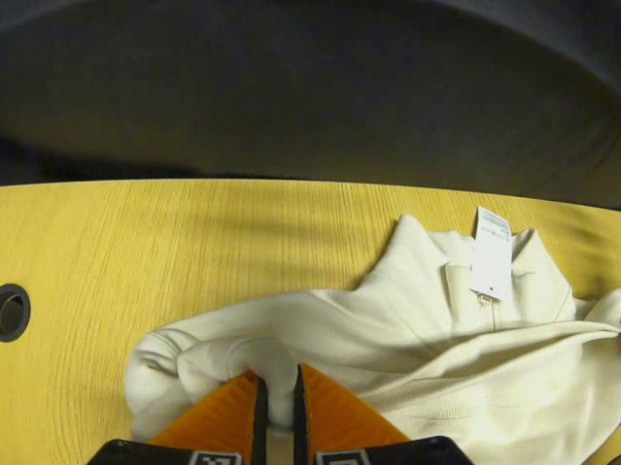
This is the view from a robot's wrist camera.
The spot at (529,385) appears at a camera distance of 16.2 centimeters.
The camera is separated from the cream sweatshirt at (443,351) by 18.3 centimeters.
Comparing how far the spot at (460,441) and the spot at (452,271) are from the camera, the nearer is the spot at (460,441).
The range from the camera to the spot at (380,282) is 19.7 centimeters.
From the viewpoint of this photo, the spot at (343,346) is 17.5 centimeters away.
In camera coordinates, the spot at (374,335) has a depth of 18.3 centimeters.
